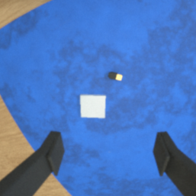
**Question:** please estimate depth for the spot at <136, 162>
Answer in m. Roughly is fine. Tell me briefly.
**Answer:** It's 0.48 m away.

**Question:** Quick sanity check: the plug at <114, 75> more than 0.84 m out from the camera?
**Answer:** No

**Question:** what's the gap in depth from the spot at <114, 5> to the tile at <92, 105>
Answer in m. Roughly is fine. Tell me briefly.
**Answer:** That's about 0.09 m.

